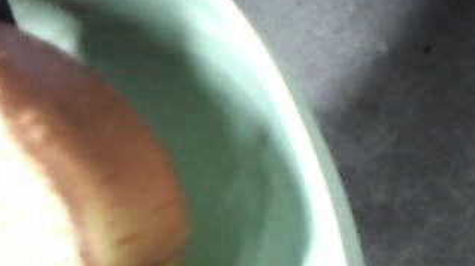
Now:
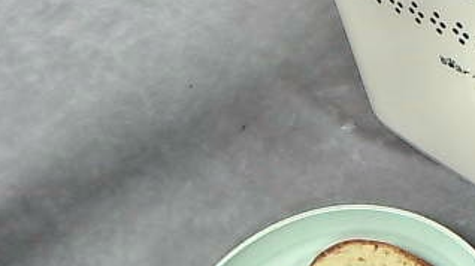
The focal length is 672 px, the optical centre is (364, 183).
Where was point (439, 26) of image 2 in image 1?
out of view
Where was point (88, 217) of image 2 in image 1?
hidden
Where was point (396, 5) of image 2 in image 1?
out of view
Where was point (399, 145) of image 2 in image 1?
out of view
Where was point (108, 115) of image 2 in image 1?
out of view
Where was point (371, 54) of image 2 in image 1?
out of view
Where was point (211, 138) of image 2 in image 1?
out of view
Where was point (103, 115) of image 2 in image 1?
out of view
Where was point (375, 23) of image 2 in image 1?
out of view
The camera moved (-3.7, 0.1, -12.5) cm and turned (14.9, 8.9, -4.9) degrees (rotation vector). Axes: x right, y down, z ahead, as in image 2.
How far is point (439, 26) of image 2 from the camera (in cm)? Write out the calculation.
Match in image 1: out of view, so can't triangulate
Depth by eye ~ 30.3 cm
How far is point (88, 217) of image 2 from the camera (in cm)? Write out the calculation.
Match in image 1: hidden, so can't triangulate
Depth by eye ~ 48.2 cm
